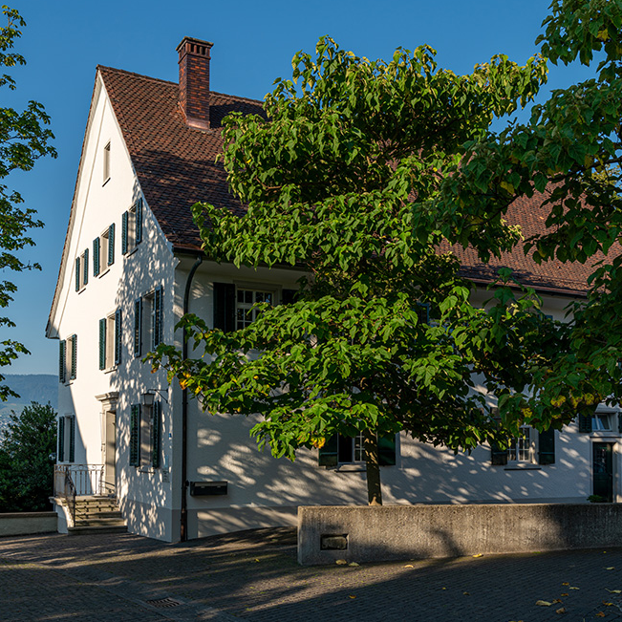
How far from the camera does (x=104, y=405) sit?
74.3 feet

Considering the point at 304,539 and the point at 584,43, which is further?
the point at 304,539

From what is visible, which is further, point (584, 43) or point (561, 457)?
point (561, 457)

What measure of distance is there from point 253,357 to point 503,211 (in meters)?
10.0

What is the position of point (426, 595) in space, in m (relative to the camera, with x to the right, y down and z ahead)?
(1.40, 3.44, 9.86)

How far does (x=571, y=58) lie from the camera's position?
818 cm

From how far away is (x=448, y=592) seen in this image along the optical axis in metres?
9.98

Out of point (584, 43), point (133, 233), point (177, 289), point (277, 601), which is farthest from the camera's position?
point (133, 233)

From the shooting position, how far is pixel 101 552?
15781 millimetres

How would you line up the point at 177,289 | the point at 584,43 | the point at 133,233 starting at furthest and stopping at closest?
the point at 133,233 → the point at 177,289 → the point at 584,43

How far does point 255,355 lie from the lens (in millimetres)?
17985

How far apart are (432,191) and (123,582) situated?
24.6ft

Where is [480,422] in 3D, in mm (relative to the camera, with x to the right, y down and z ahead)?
(2875, 1900, 13893)

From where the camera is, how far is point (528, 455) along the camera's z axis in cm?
2188

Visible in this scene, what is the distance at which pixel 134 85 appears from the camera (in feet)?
76.6

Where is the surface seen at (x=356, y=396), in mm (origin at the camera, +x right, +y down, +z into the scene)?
(708, 1313, 12623)

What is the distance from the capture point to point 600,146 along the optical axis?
788cm

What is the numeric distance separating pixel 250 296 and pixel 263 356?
5.53m

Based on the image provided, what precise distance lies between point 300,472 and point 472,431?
5.79 meters

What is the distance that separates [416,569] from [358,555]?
106 cm

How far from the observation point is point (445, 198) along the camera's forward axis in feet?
27.2

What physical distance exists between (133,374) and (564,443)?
1164 centimetres

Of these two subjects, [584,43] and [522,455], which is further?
[522,455]
